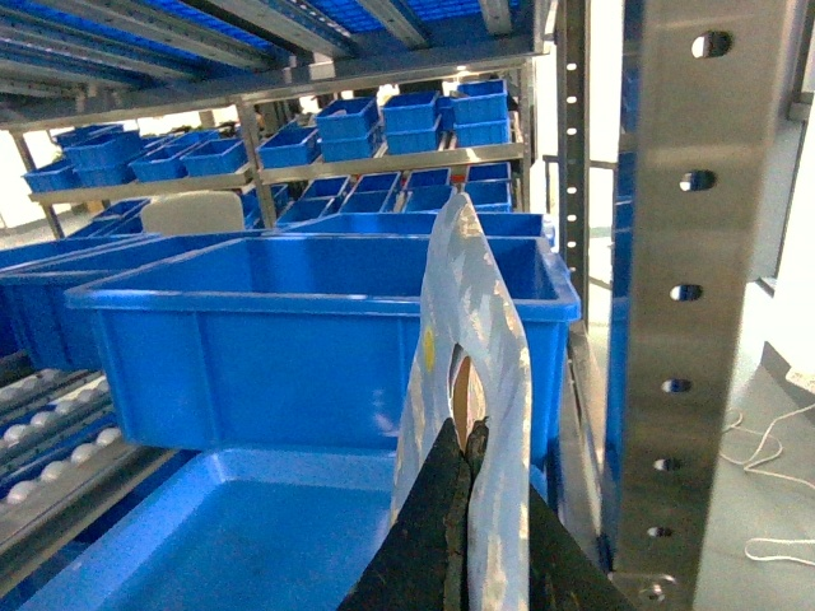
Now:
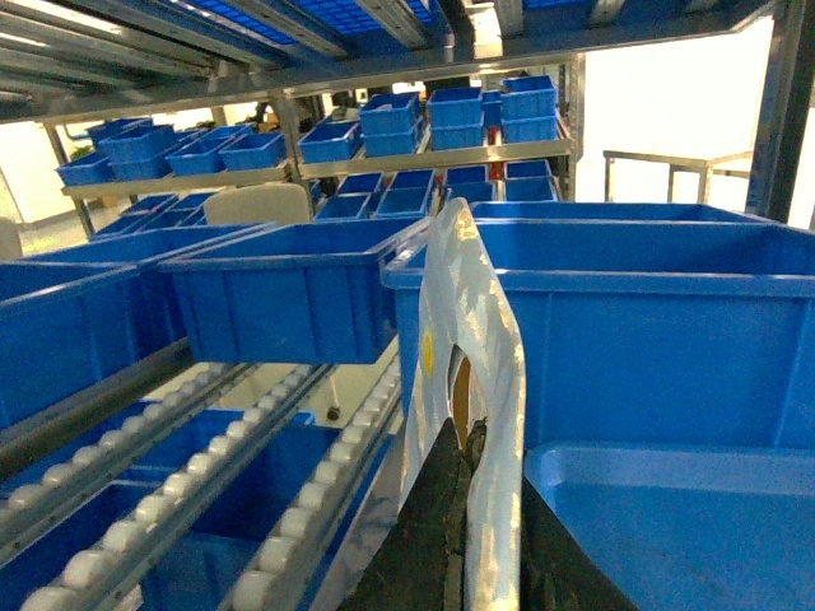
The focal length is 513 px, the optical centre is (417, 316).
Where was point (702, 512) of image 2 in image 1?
[355, 512]
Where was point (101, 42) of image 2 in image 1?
out of view
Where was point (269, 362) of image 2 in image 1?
hidden
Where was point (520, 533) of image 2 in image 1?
on the gripper
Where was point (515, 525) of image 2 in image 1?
on the gripper
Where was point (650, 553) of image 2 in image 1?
[277, 548]
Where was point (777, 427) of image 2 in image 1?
hidden
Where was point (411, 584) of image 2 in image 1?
on the gripper
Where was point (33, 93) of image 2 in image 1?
out of view
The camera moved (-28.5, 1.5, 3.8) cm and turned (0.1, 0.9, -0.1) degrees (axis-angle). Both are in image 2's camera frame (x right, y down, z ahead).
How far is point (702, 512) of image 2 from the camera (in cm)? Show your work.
Same point in image 1: (355, 512)
Lens distortion: small
With the camera's turn undone = (355, 512) rotated by (-0.1, -0.9, 0.1) degrees = (346, 513)
Parallax in x = 346 - 702 = -356 px
Pixels from centre = 346 - 417 = -71 px
Depth = (focal length · move right - pixels from centre · move ahead) / parallax = (513 · (-28.5) - (-71) · 3.8) / (-356) = (-14620.5 - (-269.8)) / (-356) = -14350.7 / (-356) = 40.3 cm
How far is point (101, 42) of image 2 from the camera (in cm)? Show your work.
Same point in image 1: out of view, so can't triangulate
Depth ≈ 78.4 cm
